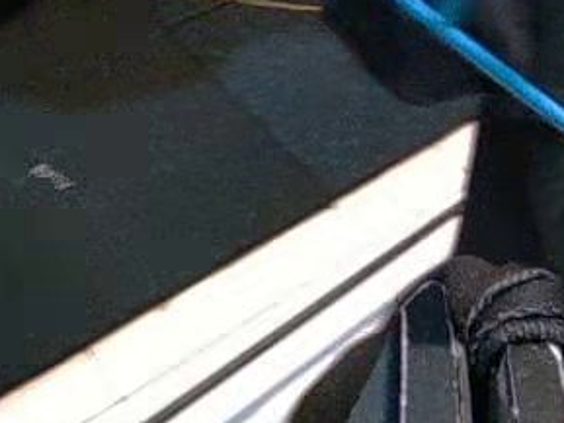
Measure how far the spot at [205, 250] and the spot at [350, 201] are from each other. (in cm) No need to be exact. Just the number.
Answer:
20
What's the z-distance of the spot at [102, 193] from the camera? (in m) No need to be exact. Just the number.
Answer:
1.08
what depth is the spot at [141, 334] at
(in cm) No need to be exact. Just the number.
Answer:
96
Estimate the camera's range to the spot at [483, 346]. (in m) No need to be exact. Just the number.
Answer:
0.08
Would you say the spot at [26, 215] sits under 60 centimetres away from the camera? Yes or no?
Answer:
No
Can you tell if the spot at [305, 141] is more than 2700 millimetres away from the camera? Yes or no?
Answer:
No
